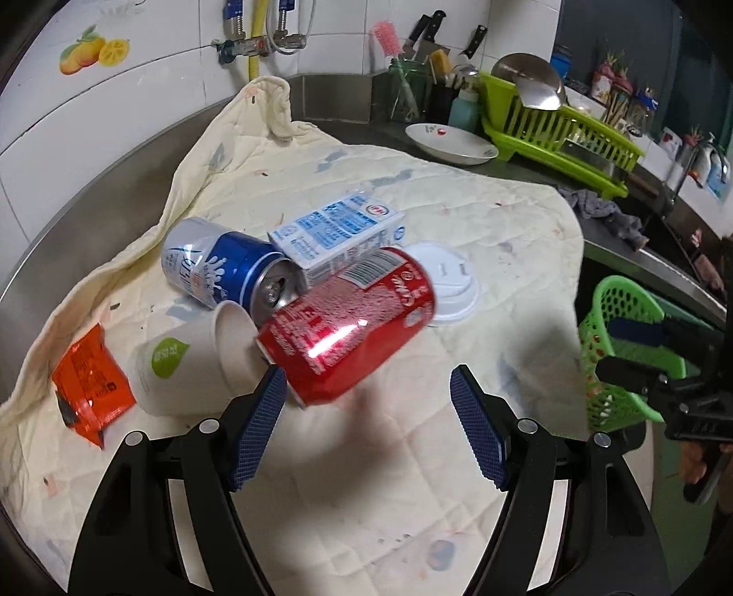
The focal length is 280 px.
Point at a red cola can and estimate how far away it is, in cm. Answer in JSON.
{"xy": [332, 336], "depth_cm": 14.4}
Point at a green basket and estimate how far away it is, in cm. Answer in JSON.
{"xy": [596, 342], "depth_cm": 29.5}
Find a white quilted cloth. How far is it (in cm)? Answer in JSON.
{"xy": [370, 495], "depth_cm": 14.3}
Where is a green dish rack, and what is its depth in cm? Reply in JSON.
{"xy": [535, 135], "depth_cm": 42.9}
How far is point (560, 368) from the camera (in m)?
0.204
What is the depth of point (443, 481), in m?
0.150
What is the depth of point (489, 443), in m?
0.071
